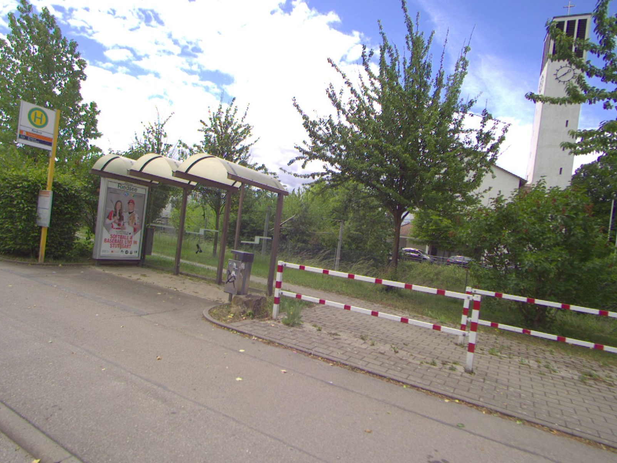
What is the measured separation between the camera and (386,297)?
35.5 feet

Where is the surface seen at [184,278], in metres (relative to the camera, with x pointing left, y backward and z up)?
(3.10, -9.29, -1.13)

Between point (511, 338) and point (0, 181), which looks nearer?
point (511, 338)

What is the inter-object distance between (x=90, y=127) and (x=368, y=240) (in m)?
28.5

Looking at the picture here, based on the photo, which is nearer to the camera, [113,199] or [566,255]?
[566,255]

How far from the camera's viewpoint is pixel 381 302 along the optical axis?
9.78 meters

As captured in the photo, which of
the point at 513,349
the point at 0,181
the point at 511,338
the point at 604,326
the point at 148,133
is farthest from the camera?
the point at 148,133

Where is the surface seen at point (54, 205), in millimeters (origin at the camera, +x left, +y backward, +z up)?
(6270, -9071, 626)

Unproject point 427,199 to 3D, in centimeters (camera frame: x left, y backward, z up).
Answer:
(-316, -1032, 82)

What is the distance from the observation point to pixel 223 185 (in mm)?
8815

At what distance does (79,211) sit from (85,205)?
232 mm

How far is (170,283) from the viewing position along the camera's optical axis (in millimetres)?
8406

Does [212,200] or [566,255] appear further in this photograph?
[212,200]

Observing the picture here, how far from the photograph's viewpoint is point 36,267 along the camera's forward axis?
8.32 m

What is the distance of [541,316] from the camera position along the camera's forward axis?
864cm

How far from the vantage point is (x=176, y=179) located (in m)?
9.48

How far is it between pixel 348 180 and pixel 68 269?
348 inches

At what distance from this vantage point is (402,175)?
10.8m

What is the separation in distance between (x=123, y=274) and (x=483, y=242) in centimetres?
841

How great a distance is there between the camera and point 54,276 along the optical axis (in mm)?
7400

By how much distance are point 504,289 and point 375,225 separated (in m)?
30.1

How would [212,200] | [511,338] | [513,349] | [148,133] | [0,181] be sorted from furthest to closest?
[148,133] > [212,200] > [0,181] > [511,338] > [513,349]

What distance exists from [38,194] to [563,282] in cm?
1207
